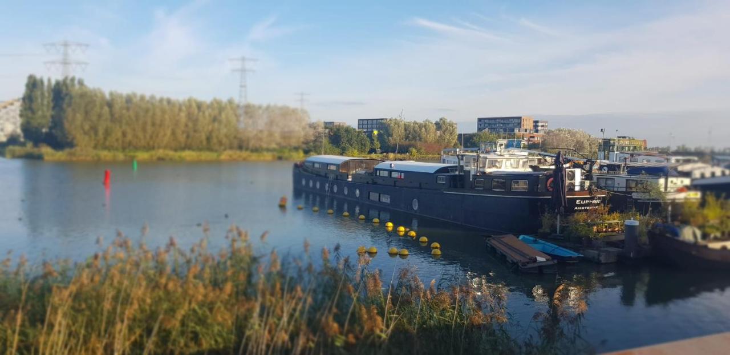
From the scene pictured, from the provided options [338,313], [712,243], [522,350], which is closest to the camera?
[712,243]

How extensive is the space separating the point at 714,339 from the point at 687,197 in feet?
3.13

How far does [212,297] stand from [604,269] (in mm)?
11858

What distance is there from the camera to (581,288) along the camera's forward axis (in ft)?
37.9

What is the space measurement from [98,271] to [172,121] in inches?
137

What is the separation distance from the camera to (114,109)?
830cm

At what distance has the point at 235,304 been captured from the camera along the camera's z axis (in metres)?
5.07

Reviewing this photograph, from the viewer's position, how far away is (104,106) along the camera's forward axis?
8258mm

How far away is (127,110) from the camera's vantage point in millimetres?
8242

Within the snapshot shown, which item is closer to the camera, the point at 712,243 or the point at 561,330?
the point at 712,243

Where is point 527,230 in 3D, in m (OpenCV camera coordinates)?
(6.17, 2.01, 17.64)

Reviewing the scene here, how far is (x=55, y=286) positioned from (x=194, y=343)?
1.59 meters

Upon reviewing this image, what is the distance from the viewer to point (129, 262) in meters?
5.32

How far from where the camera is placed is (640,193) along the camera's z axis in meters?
16.0

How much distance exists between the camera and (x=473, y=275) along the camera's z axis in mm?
12531

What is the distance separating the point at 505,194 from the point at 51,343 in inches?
630

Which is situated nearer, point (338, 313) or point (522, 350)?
point (338, 313)

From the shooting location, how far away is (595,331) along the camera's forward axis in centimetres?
831

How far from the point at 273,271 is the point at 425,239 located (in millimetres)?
11823

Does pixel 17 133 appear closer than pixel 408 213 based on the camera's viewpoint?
Yes

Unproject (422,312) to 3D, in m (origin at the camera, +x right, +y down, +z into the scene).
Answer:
(0.85, 2.00, 6.88)

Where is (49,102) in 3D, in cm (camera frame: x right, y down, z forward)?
(-574, -136, 843)

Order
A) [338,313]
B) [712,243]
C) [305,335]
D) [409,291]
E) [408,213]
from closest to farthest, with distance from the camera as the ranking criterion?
[712,243] → [305,335] → [338,313] → [409,291] → [408,213]
